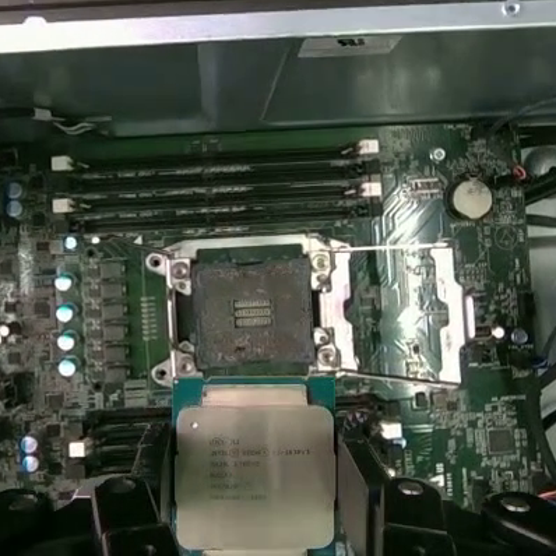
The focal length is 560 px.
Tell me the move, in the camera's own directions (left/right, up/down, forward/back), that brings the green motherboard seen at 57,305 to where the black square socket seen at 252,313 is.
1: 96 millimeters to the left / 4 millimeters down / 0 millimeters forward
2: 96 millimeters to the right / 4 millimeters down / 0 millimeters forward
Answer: 2: 96 millimeters to the right / 4 millimeters down / 0 millimeters forward
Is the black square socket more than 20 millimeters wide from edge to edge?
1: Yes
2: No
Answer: 1: Yes
